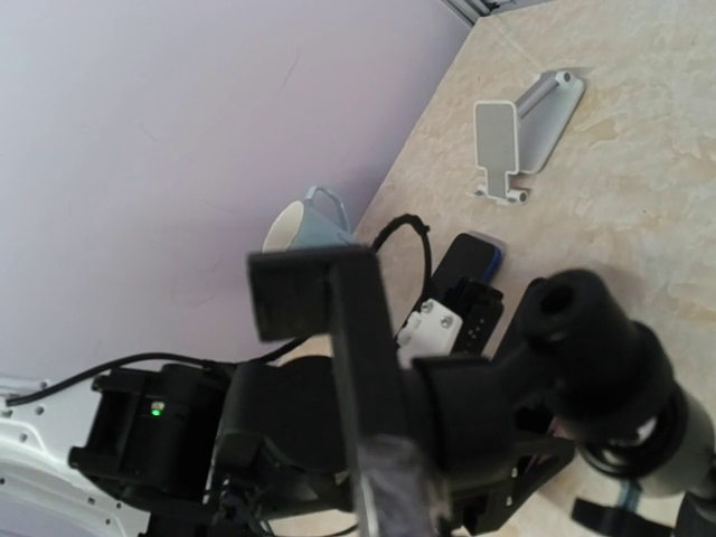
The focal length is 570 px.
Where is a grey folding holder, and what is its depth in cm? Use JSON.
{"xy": [548, 101], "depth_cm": 53.8}
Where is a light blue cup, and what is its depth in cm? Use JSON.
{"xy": [299, 228], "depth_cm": 62.0}
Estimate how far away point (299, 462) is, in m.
0.232
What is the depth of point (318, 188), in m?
0.688
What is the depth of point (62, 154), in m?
0.634
